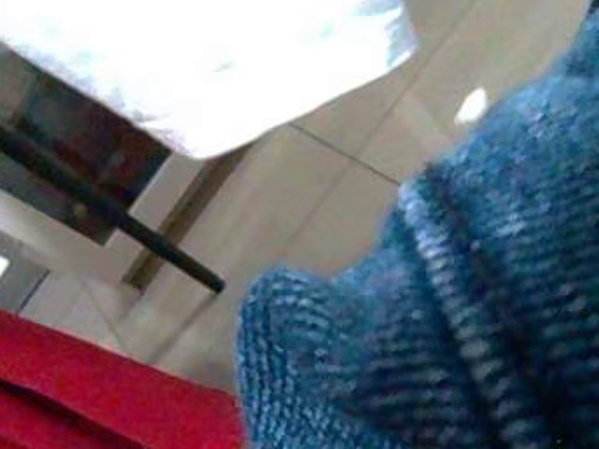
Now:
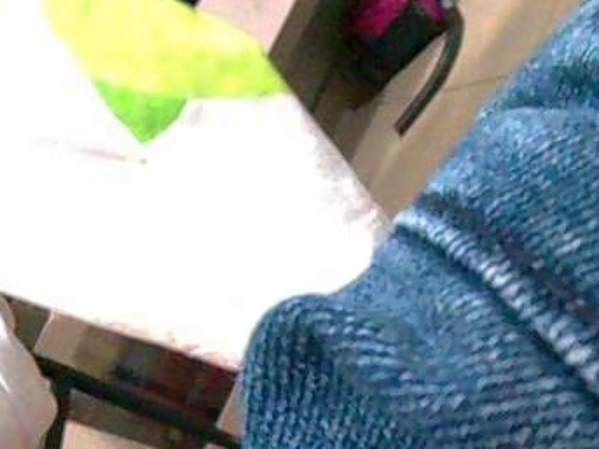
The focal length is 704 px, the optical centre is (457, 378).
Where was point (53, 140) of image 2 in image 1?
out of view
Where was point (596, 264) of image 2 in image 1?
moved
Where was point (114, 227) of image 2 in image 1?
out of view
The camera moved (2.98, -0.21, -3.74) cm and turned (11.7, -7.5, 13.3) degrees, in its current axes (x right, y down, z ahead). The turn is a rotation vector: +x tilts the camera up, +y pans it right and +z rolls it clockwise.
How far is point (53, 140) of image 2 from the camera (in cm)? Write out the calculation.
In image 1: out of view, so can't triangulate
Depth: about 26.2 cm
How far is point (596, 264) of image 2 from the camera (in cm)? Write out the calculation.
In image 1: it moved, so can't triangulate
Depth: about 5.6 cm
